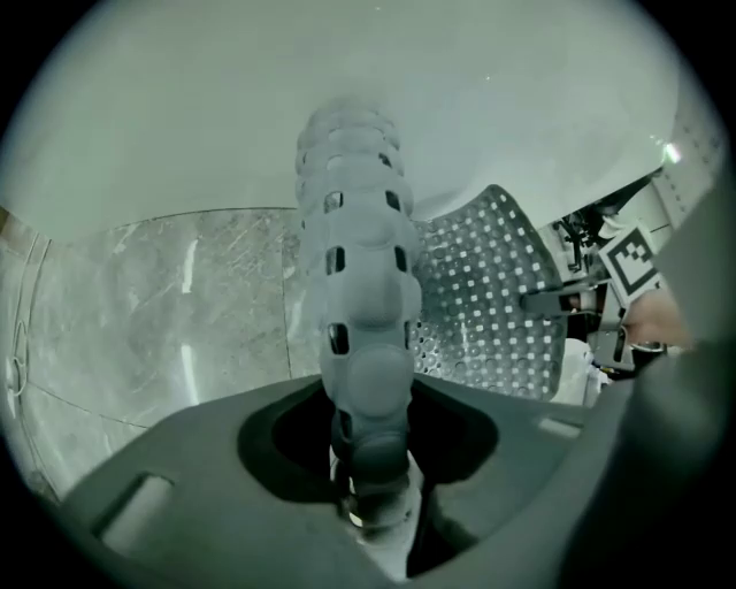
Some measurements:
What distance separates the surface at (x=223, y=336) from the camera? 20.8 cm
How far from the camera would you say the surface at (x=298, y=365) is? 23.4 cm
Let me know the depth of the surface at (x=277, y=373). 22.5 cm
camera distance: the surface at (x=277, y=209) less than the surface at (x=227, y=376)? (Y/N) N
